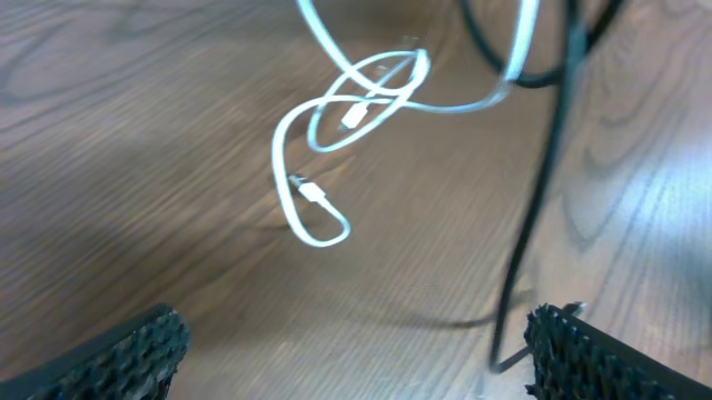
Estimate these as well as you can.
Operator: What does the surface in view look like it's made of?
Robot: It looks like wood, or something with a wood-grain finish.
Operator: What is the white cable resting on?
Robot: The white cable is lying on the brown wood-grain surface.
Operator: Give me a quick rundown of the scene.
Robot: A thin white cable with small connectors lies loosely looped on a brown wood-grain surface. A blurry black cable hangs down on the right side. Two dark, textured gripper fingers poke in at the bottom corners.
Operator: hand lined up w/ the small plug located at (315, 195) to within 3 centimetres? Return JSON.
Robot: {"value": false}
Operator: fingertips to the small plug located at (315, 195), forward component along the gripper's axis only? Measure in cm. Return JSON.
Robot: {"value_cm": 20.2}
